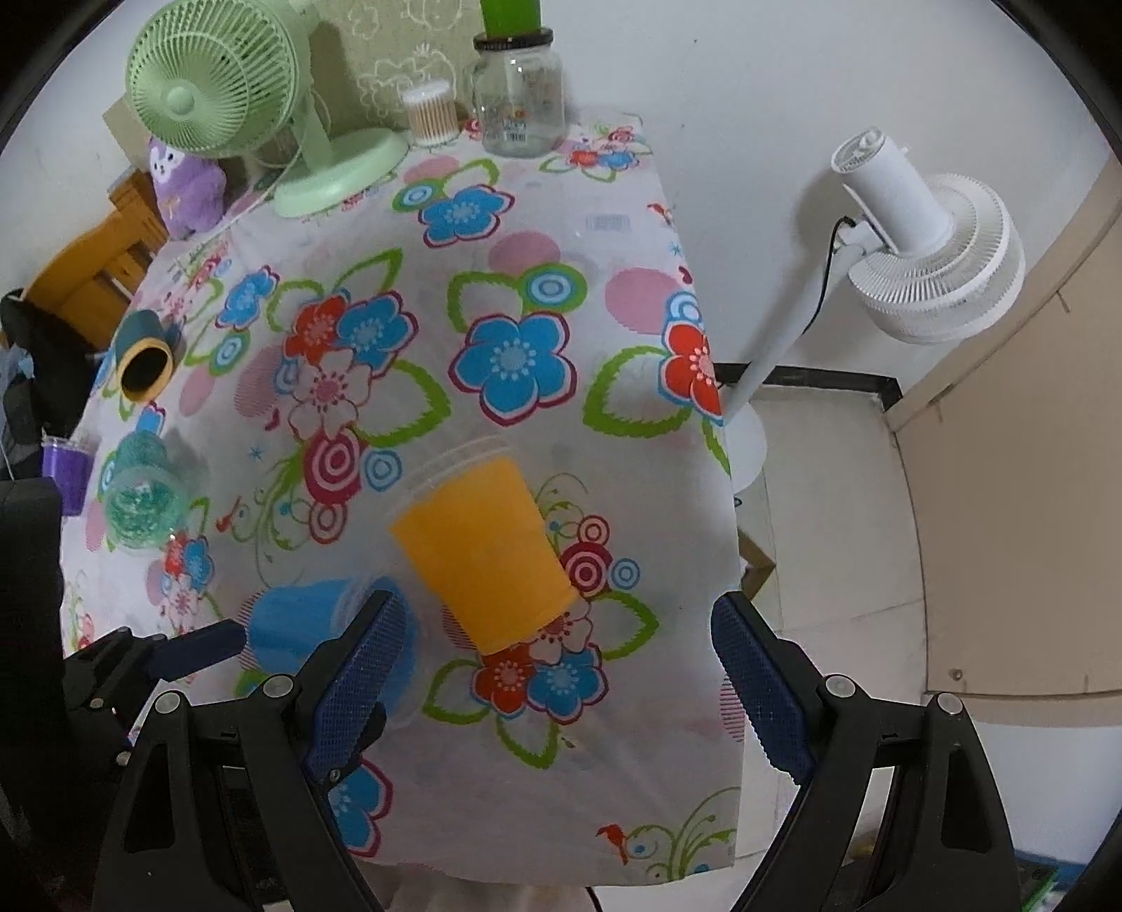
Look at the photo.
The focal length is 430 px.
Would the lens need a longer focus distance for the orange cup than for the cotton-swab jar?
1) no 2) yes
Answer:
1
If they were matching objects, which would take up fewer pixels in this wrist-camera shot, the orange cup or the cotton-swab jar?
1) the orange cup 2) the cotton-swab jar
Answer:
2
